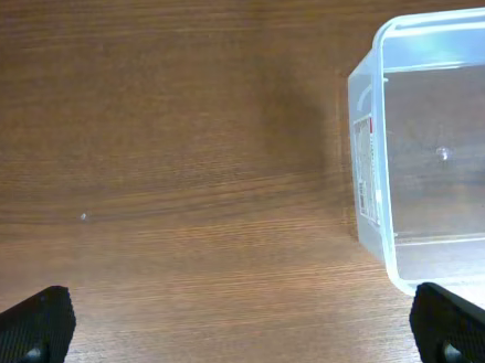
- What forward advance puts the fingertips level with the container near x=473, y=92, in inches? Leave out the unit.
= 10.3
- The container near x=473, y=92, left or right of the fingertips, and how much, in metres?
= 0.211 right
